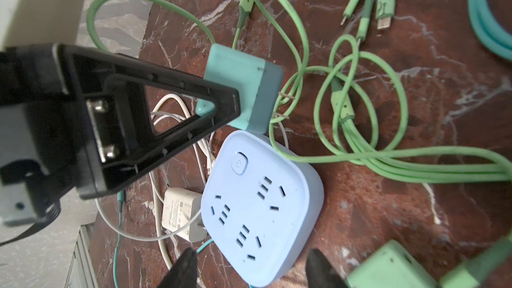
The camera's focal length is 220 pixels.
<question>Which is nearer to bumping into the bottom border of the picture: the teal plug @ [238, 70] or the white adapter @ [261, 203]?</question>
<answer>The white adapter</answer>
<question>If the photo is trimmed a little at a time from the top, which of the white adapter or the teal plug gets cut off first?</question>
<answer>The teal plug</answer>
